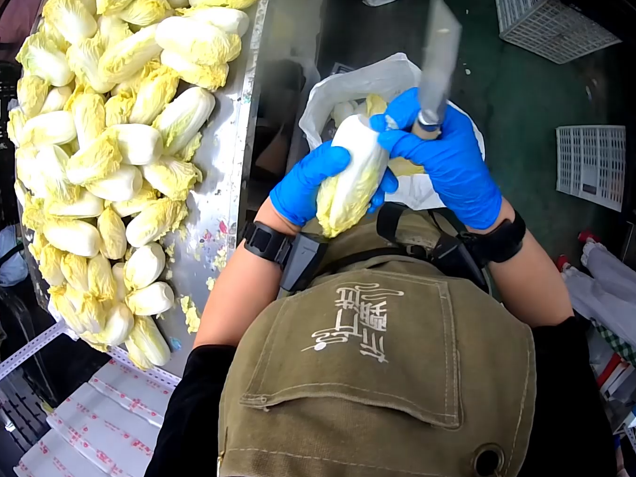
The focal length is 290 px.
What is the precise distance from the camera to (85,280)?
527 mm

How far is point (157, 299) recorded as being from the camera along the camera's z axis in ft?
1.884

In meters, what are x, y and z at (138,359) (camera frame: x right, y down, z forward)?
(-0.495, 0.335, 0.635)

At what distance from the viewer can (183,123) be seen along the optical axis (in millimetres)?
450

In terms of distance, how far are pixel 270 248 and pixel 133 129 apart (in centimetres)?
36.5

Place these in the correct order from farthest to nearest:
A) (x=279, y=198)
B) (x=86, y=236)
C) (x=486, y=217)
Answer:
(x=86, y=236) > (x=279, y=198) > (x=486, y=217)

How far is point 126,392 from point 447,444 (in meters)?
1.399

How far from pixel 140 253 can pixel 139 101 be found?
0.326 m

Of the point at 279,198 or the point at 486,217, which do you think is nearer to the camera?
the point at 486,217

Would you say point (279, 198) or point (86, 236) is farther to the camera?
point (86, 236)

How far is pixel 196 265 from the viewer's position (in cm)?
58.7

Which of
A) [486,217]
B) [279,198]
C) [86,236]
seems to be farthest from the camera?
[86,236]

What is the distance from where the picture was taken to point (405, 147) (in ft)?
0.750

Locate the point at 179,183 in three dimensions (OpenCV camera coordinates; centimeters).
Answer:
(-24.9, -10.2, 47.4)

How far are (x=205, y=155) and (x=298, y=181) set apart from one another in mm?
316

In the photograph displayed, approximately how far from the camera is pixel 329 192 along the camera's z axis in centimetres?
28.9

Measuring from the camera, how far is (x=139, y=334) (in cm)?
60.7

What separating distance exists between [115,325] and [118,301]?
6.6 centimetres

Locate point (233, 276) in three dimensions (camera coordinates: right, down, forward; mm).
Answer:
(-100, 45, 329)

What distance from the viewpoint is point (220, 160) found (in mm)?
517

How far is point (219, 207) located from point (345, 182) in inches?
13.82

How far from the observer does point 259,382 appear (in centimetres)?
16.5
